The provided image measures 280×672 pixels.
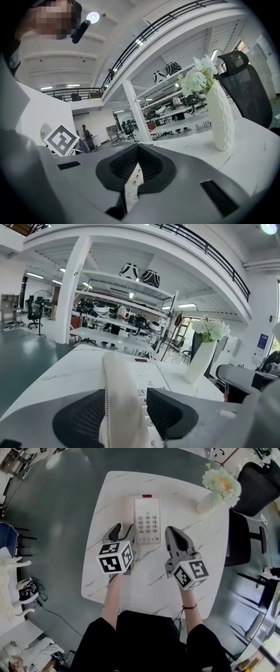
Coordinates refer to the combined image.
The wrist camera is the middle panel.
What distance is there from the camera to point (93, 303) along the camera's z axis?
1.611 metres

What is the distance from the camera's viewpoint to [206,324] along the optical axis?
284mm

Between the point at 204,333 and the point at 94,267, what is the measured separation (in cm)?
390.7

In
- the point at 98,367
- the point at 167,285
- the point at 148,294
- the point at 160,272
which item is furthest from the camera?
the point at 167,285

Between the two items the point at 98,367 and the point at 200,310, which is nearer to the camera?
the point at 98,367

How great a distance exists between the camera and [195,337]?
633 millimetres

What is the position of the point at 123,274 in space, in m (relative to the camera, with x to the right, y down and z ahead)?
(-0.283, -1.186, 1.463)

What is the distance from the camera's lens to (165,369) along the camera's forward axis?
37.2 cm

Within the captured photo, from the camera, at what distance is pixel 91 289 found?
541.4 cm

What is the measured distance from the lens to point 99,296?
55.10 inches

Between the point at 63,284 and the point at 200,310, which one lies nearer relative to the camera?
the point at 63,284

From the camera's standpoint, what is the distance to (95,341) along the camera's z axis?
9.009 ft

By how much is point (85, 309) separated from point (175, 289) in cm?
326.1

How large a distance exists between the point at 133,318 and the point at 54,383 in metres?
1.821

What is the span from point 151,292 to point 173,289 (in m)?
2.053

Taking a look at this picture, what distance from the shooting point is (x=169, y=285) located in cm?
309.5

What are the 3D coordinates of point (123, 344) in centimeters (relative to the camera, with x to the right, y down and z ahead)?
(-35.7, 19.1, 182.6)

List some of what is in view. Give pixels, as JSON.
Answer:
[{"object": "handset", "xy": [120, 410]}]
